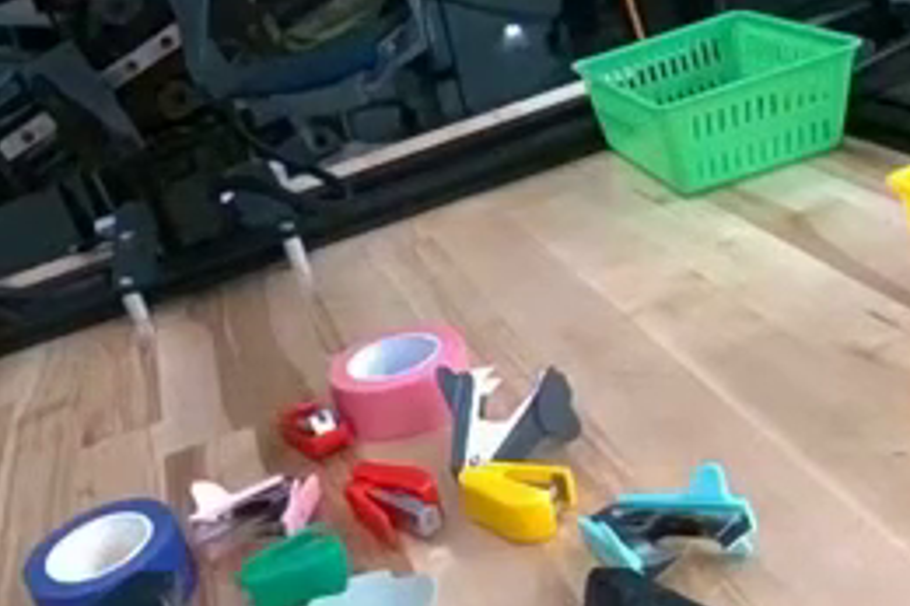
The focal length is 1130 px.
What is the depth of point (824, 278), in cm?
49.2
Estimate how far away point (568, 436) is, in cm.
43.8
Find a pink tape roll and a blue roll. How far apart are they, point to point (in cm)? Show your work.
Pink tape roll: pixel (383, 376), depth ≈ 50.4 cm
Blue roll: pixel (117, 541), depth ≈ 43.2 cm
Offset across the image ≈ 12.6 cm
Depth offset = 50.4 - 43.2 = 7.2 cm
Straight-line distance = √(offset across the image² + depth offset²) = √(12.6² + 7.2²) = 14.5 cm
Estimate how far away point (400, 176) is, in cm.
76.9
